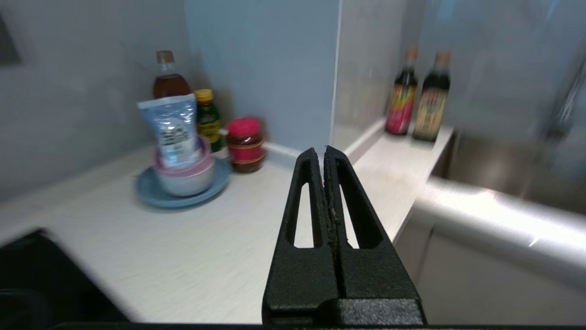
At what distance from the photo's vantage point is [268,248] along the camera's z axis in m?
0.470
